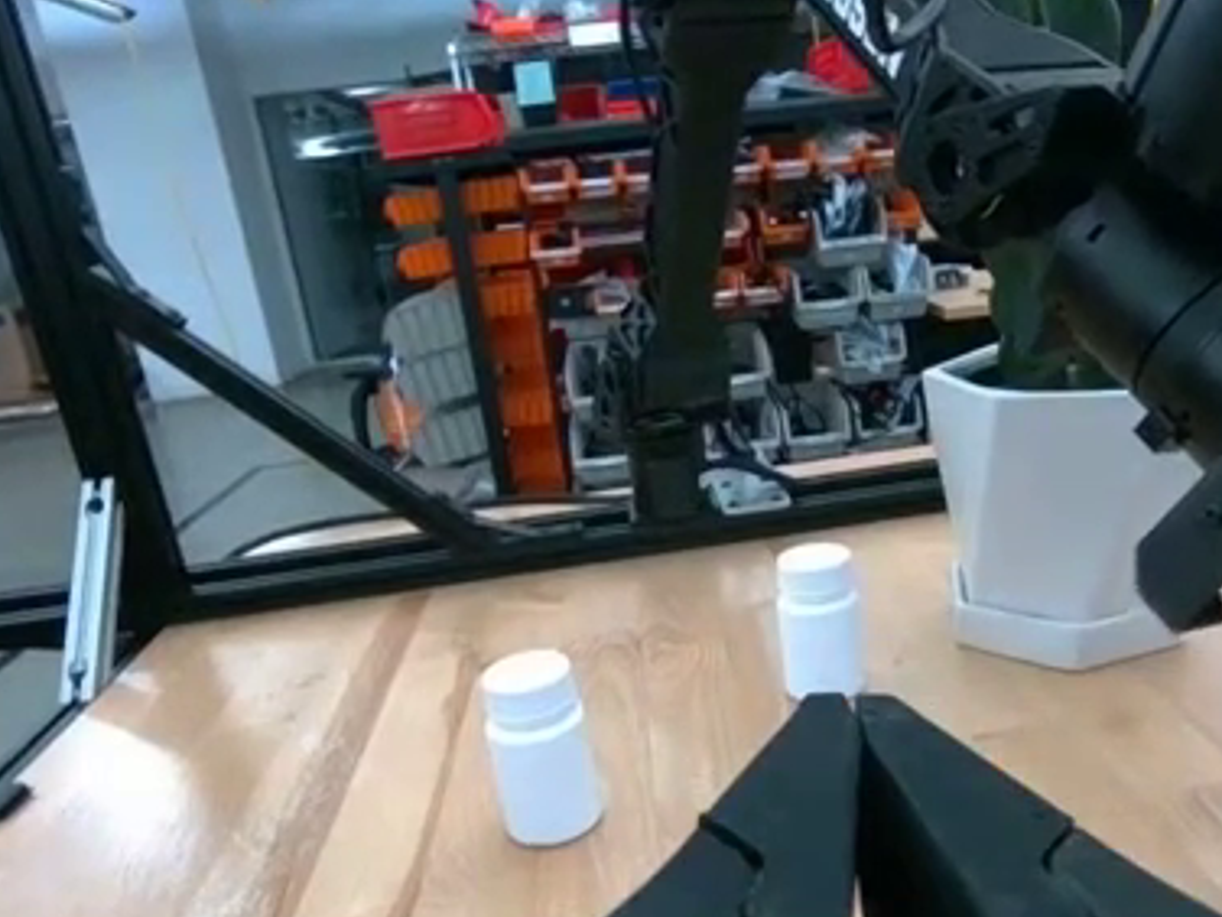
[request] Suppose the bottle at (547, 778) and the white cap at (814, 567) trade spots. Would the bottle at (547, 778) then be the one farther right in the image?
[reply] yes
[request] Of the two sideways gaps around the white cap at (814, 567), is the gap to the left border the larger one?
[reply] yes
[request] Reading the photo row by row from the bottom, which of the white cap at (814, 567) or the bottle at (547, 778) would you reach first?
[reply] the bottle
